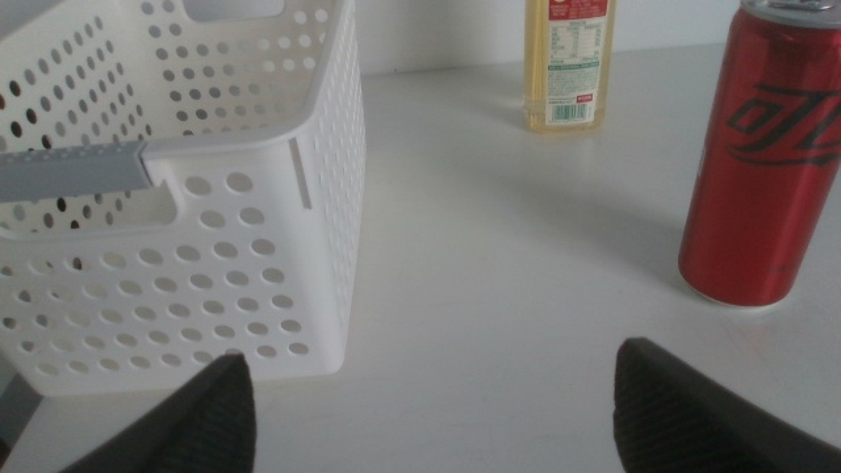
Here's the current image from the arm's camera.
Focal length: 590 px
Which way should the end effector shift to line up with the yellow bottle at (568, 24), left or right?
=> right
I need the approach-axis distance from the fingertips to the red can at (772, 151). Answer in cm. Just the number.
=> 14.5
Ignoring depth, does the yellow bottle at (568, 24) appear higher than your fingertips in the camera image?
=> yes
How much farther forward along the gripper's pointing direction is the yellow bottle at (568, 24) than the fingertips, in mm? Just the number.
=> 330
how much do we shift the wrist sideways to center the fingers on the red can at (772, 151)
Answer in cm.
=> right by 14.3
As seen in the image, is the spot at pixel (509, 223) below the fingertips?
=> no
